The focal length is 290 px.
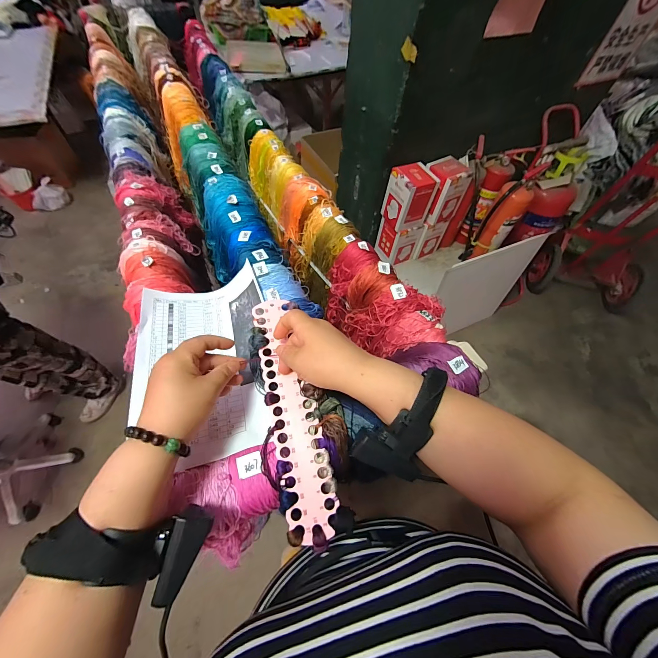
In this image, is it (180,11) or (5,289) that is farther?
(5,289)

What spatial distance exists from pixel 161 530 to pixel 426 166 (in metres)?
1.42

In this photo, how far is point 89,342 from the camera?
5.465 feet

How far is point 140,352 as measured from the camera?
407 mm

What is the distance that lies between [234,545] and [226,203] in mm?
567

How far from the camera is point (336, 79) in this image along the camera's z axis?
7.371 feet

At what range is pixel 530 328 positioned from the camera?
5.589 ft

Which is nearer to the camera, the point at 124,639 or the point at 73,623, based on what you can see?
the point at 73,623

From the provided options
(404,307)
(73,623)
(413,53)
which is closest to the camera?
(73,623)

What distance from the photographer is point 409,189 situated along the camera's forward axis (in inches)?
44.85

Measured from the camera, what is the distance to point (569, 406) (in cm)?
152.6

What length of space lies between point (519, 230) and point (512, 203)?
0.41m

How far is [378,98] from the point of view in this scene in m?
1.09

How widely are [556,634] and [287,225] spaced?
2.758 feet

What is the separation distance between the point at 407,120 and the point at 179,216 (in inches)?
35.12

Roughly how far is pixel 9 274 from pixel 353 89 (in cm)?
228.3

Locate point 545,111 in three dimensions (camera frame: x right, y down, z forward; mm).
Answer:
(986, -991, 1317)

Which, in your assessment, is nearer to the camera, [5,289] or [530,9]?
[530,9]

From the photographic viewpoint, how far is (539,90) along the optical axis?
122.4cm

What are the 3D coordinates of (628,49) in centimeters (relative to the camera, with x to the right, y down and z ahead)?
(134.8, -125.7, 130.0)

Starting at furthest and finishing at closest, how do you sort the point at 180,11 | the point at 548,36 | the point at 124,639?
the point at 180,11
the point at 548,36
the point at 124,639

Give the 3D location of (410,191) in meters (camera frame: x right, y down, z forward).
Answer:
(0.322, -0.543, 1.141)

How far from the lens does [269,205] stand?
0.94 meters
